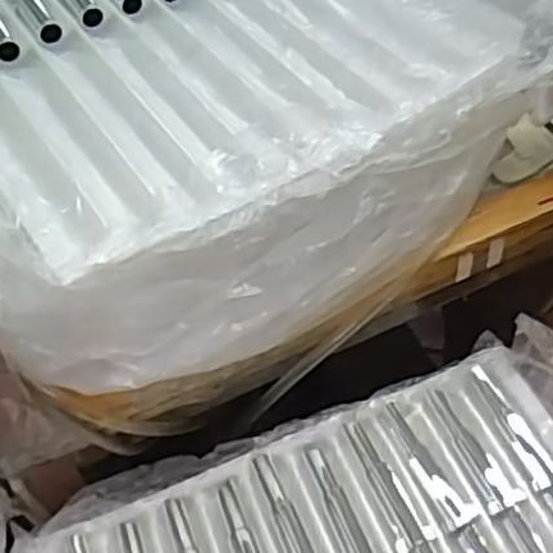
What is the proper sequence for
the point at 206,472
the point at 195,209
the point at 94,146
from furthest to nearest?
the point at 206,472 → the point at 94,146 → the point at 195,209

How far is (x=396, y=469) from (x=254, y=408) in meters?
0.097

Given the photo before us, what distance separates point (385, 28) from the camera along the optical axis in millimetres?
473

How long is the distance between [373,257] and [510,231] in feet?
0.374

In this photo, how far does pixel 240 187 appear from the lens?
393 millimetres

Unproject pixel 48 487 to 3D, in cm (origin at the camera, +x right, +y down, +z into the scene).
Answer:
(-13.9, 12.8, 48.9)

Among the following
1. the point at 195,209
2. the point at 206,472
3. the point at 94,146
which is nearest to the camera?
the point at 195,209

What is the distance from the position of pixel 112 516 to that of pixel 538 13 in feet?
1.244

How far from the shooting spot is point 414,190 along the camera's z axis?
1.398 feet

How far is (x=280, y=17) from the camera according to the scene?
499 mm

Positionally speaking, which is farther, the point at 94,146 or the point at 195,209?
the point at 94,146

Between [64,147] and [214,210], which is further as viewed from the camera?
[64,147]

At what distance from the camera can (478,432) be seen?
476 millimetres

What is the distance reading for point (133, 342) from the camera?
398mm

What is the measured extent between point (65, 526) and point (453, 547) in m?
0.216

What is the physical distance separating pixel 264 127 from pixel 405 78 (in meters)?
0.093

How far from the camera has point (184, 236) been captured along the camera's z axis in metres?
0.376

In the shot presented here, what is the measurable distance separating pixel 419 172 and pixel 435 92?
0.152 ft

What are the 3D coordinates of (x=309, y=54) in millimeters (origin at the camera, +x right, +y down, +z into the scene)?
(20, -139, 474)

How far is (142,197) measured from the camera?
0.396 m

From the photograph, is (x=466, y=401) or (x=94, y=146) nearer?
(x=94, y=146)

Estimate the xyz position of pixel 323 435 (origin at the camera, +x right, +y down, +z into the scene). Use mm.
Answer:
(29, 95, 476)

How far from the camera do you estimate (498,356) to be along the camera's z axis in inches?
19.58
